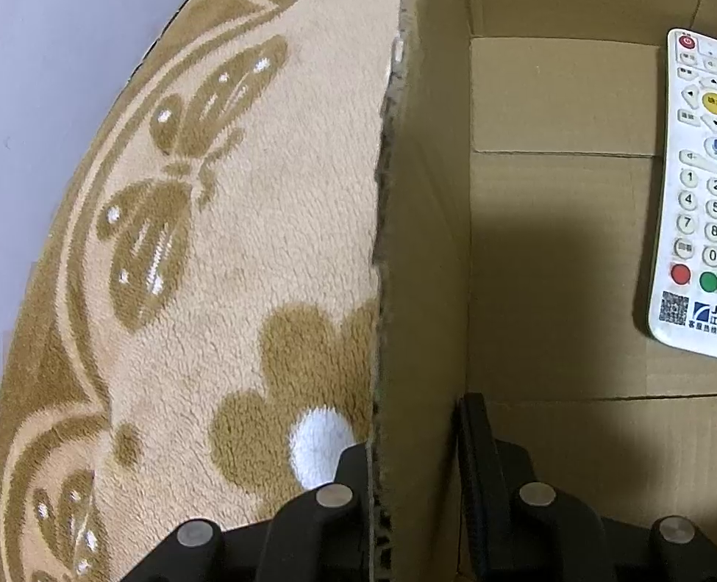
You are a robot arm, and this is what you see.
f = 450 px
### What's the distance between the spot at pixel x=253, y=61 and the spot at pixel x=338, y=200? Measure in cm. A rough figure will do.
14 cm.

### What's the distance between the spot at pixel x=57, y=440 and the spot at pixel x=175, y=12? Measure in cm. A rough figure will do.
115 cm.

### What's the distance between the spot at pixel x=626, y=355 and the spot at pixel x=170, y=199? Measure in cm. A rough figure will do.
25 cm.

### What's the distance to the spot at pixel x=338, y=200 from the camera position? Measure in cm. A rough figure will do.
20 cm.

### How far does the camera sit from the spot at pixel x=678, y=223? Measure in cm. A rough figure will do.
13 cm.

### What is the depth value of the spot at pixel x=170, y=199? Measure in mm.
253 mm.

